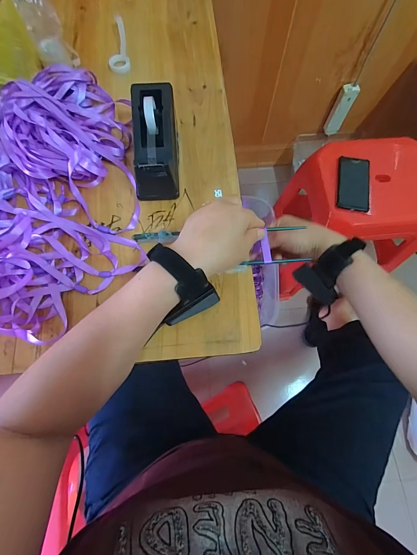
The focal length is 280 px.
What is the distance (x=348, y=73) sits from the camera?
0.920m

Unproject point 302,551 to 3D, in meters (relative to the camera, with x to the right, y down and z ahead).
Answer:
(0.069, 0.203, 0.204)

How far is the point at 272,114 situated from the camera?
3.346 feet

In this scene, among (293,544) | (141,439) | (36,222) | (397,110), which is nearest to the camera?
(293,544)

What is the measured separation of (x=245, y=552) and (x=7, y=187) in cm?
49.5

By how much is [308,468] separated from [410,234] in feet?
2.036

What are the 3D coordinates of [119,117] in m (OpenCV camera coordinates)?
(-0.144, -0.261, 0.448)

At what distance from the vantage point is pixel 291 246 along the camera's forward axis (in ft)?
1.348

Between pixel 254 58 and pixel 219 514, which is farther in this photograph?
pixel 254 58

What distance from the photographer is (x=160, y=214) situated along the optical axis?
39.3 cm

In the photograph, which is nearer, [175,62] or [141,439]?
[141,439]

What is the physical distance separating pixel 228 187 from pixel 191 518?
1.261ft

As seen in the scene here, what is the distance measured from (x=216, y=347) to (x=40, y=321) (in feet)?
0.714

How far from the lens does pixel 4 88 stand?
1.345 ft

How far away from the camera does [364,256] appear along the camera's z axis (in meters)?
0.361

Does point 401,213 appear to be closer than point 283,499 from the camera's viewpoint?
No

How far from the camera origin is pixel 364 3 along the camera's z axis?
29.17 inches

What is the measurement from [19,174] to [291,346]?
0.982 m

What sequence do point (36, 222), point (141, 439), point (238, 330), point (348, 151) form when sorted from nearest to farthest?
point (238, 330) < point (36, 222) < point (141, 439) < point (348, 151)

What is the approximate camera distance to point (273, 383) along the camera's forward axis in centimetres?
105.1

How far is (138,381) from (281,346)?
73.9 centimetres

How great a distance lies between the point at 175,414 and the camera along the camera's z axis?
1.580 ft

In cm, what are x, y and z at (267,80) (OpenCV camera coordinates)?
(19.5, -64.8, 90.2)
